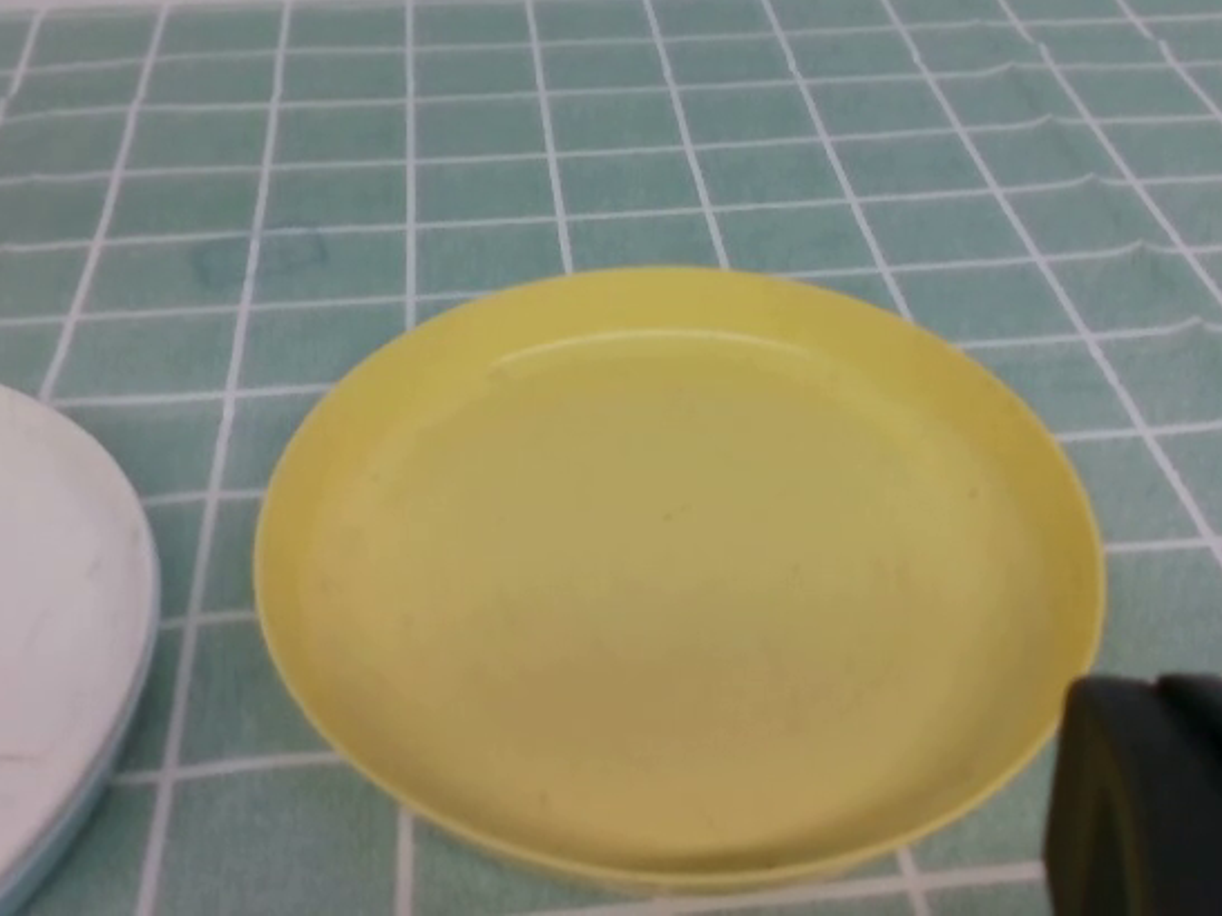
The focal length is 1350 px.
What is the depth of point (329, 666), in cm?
29.1
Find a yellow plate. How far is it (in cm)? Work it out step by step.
Pixel: (682, 579)
Opposite edges: (255, 580), (1102, 580)
Span in pixels = 1102 - 255 = 847 px
Actual span: about 18.6 cm
Depth = focal length * actual span / span in pixels = 1350 * 18.6 / 847 = 29.6 cm
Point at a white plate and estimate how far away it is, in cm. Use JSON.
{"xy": [32, 546], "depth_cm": 32.1}
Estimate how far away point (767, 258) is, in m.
0.409
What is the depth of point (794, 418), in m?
0.357
